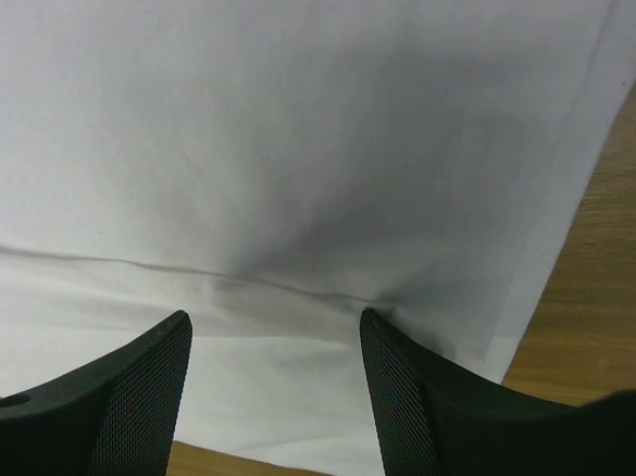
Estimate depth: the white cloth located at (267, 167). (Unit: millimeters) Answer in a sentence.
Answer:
The distance between the lens and the white cloth located at (267, 167) is 124 millimeters.
